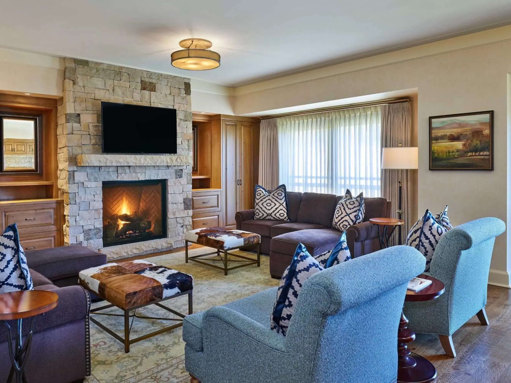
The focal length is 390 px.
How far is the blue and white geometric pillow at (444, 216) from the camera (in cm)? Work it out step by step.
Opposite edges: (438, 213), (451, 228)
Actual span ≈ 16.3 cm
Span in the image = √((451 - 438)² + (228 - 213)²) = 20 px
Distance = focal length × actual span / span in the image = 390 × 16.3 / 20 = 317.9 cm
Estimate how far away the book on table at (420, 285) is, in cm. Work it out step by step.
Opposite edges: (408, 282), (427, 286)
Actual span ≈ 11.9 cm
Span in the image = √((427 - 408)² + (286 - 282)²) = 19 px
Distance = focal length × actual span / span in the image = 390 × 11.9 / 19 = 244.3 cm
